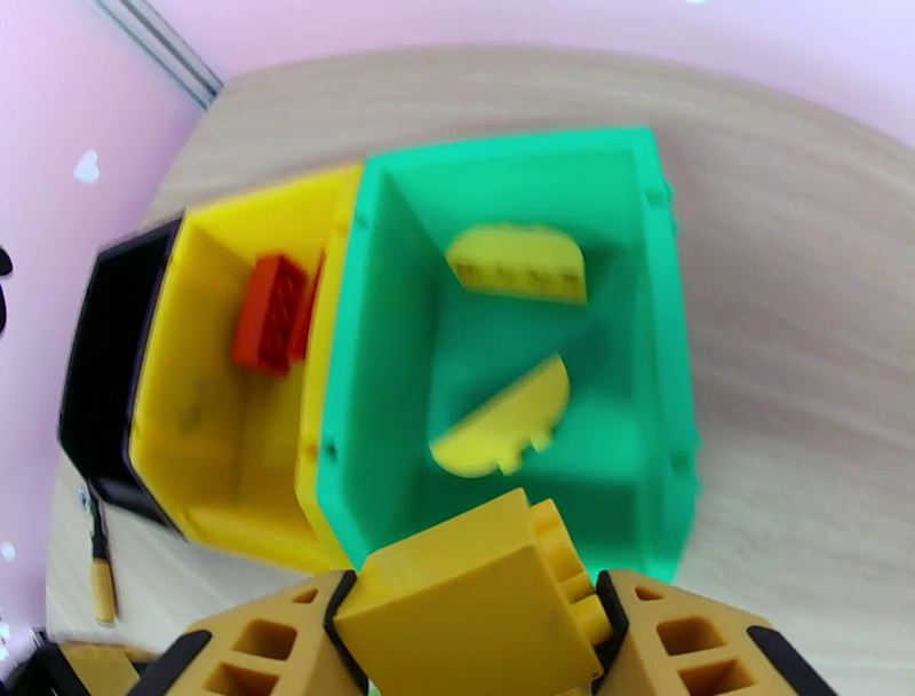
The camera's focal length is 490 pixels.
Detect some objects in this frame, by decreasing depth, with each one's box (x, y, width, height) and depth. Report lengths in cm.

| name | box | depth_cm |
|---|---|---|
| black plastic bin | [58, 216, 125, 313] | 26.8 |
| screwdriver | [83, 492, 34, 134] | 26.2 |
| red toy block | [232, 254, 76, 123] | 25.0 |
| red toy block | [289, 254, 36, 107] | 24.3 |
| yellow plastic bin | [128, 164, 235, 408] | 23.8 |
| green plastic bin | [318, 128, 380, 452] | 21.6 |

